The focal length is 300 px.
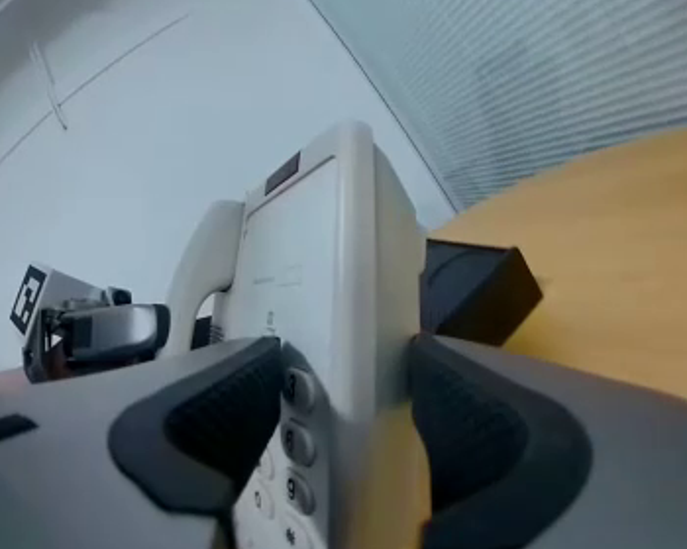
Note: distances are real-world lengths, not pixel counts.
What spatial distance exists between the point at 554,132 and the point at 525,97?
4.52 inches

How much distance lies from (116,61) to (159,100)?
0.37m

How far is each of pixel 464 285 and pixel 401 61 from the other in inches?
35.62

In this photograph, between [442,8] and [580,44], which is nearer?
[580,44]

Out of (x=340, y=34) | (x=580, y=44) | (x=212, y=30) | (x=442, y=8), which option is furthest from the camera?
(x=212, y=30)

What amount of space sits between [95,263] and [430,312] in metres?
1.63

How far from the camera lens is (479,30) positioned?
1.693 ft

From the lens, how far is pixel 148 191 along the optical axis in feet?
4.04

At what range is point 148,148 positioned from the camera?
118.1 centimetres

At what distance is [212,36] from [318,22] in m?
0.58

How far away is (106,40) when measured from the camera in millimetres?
991

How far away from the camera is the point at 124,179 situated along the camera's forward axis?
1.20 metres

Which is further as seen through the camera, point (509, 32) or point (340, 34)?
point (340, 34)

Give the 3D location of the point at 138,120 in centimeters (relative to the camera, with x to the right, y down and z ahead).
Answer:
(-102.0, -69.7, 113.8)

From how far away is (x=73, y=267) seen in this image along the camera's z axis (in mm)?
1244

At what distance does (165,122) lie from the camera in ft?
3.83

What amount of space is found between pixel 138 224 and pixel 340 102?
1.17 meters

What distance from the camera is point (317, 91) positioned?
1253 millimetres

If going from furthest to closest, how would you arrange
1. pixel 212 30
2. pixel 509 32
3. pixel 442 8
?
pixel 212 30 > pixel 442 8 > pixel 509 32

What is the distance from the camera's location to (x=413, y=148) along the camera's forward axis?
1.21m

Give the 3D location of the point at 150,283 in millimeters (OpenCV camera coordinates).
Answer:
(-940, 83, 1332)

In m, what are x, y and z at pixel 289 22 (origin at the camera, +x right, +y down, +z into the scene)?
(-0.285, -1.265, 1.142)

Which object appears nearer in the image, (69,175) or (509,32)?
(509,32)
